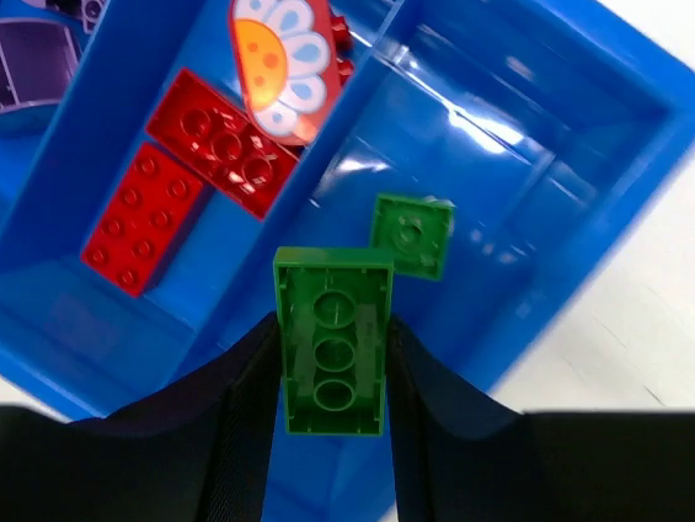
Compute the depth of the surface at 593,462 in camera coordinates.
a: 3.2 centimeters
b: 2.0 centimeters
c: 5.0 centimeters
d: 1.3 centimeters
a

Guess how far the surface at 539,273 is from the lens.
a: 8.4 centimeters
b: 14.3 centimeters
b

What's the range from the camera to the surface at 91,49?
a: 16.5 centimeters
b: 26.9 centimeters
a

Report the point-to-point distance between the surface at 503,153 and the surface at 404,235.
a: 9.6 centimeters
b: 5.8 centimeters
b

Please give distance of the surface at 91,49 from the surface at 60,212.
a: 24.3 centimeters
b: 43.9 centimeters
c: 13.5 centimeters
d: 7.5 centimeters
d

